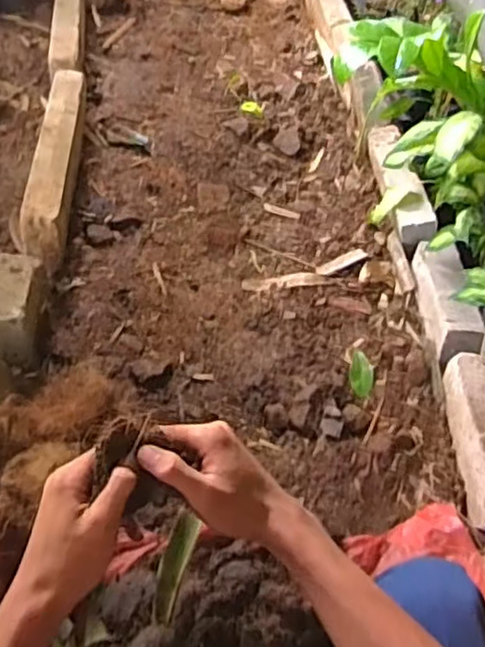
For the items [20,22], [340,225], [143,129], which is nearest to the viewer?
[340,225]

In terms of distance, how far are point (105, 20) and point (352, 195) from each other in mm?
1055

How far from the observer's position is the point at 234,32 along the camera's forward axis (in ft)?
6.512

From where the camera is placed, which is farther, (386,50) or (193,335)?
(193,335)

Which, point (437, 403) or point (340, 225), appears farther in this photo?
point (340, 225)

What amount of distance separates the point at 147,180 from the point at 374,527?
37.14 inches

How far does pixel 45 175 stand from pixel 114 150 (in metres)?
0.313

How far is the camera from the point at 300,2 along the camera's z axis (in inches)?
81.01

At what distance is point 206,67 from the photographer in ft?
6.157

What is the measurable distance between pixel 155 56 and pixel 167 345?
1048 millimetres

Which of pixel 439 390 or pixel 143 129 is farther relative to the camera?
pixel 143 129

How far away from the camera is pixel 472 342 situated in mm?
1167

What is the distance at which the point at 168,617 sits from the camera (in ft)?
2.933

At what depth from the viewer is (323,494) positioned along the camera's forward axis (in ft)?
3.660

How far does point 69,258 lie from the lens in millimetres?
1408

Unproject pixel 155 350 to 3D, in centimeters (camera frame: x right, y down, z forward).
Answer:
(-16.6, 4.7, 128.3)

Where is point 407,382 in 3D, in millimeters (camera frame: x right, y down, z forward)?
(306, 106, 1218)

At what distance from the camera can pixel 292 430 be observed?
118.7 centimetres

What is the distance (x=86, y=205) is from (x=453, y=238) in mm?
825

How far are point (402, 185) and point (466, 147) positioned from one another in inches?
8.50

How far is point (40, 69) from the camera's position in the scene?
1893mm

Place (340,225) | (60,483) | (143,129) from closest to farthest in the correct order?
(60,483) → (340,225) → (143,129)

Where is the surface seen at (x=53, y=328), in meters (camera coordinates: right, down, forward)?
(-0.362, 0.004, 1.290)
